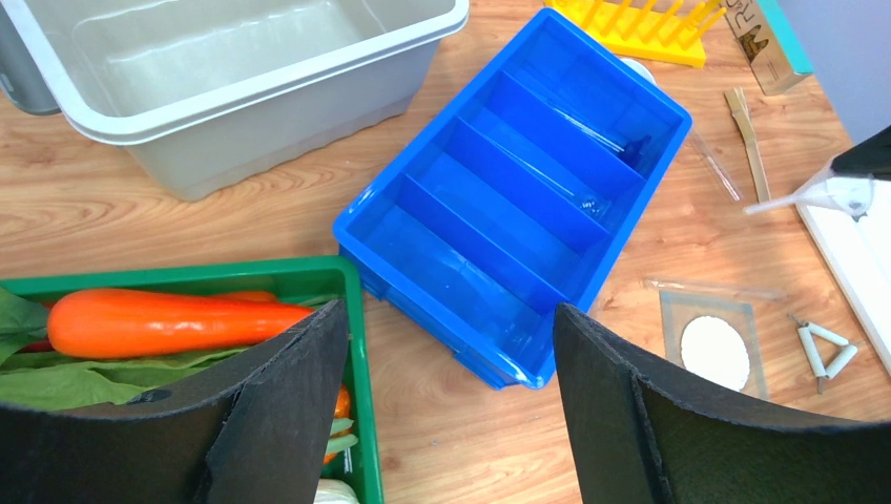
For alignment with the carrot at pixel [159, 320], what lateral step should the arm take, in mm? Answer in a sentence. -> To line the gripper up with the carrot at pixel [159, 320], it needs to move 188 millimeters left.
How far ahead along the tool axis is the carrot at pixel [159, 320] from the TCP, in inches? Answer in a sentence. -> The carrot at pixel [159, 320] lies ahead of the gripper tips, along the gripper axis, by 2.7 inches.
